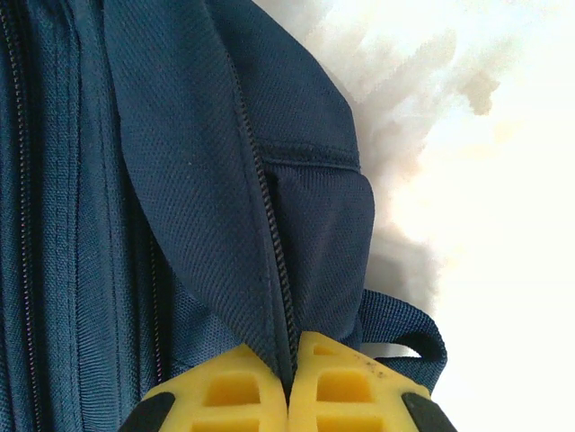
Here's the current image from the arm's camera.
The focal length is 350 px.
How far does pixel column 492, row 110 lie from the point of view of this shot in cm? Return JSON.
=> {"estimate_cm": 12.0}
How long would a straight line from pixel column 394, row 187 to pixel column 358, row 57 be in cm? Return JSON.
=> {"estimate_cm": 5.0}
how far is pixel column 34, row 220 from pixel column 201, row 165 in real life
Report lengths in cm. Return JSON.
=> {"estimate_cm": 9.5}
What's the straight distance from pixel column 237, row 43 over to pixel column 492, row 110 in cm? Return JSON.
=> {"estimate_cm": 8.8}
Which has the lower depth value, pixel column 201, row 165 or pixel column 358, row 57? Return JSON.
=> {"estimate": "pixel column 201, row 165"}
depth of pixel column 237, row 43
Report lengths in cm. Return JSON.
=> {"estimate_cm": 9.1}
From where this photo was taken, how far away is pixel column 159, row 373 in cm? Return JSON.
=> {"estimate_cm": 12.2}
Along the viewing direction, how far away is pixel column 394, row 187 in cm? Return JSON.
=> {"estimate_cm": 13.5}
